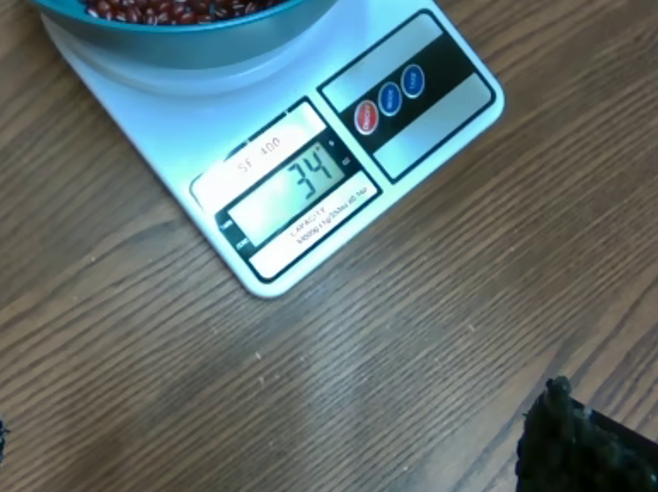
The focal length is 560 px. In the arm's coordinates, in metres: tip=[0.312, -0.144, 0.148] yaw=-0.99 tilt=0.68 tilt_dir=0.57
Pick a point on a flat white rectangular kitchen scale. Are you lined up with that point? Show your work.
Flat white rectangular kitchen scale: at (150, 116)
Spot straight below the gripper: (264, 374)
Error right in the picture ≈ -0.053 m
Error up in the picture ≈ 0.111 m
Picture right, in the arm's axes = (cos(yaw), sin(yaw)) = (cos(-0.99), sin(-0.99)) = (0.549, -0.836)
Picture up, in the arm's axes = (-sin(yaw), cos(yaw)) = (0.836, 0.549)
Move = error right × picture right + error up × picture up = -0.053 × (0.549, -0.836) + 0.111 × (0.836, 0.549) = (0.064, 0.105) m
Goal = tip + move = (0.312, -0.144) + (0.064, 0.105) = (0.376, -0.039) m
Distance to move = √(0.064² + 0.105²) = 0.123 m
Lined up (within 0.02 m)? 0.123 ≥ 0.02, so no
